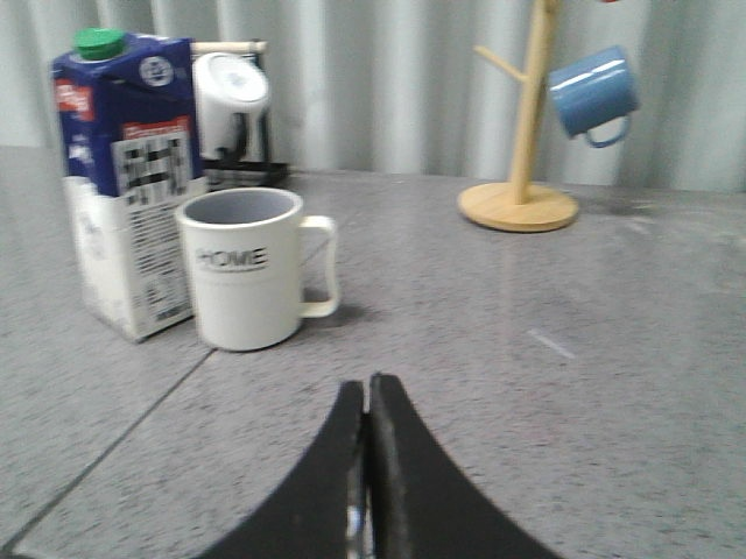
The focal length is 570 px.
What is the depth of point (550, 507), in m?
0.278
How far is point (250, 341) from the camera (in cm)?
39.9
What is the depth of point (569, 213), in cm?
60.8
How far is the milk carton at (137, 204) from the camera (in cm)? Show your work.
True span ~ 20.6 cm
Edge pixels: (117, 30), (152, 333)
Span in the image = sqrt((152 - 117)**2 + (333 - 30)**2) = 305 px
Depth = focal length * true span / span in the image = 570 * 20.6 / 305 = 38.5 cm
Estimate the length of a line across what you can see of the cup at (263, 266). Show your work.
True span ~ 11.6 cm
Edge pixels: (249, 187), (278, 342)
Span in the image = sqrt((278 - 249)**2 + (342 - 187)**2) = 158 px
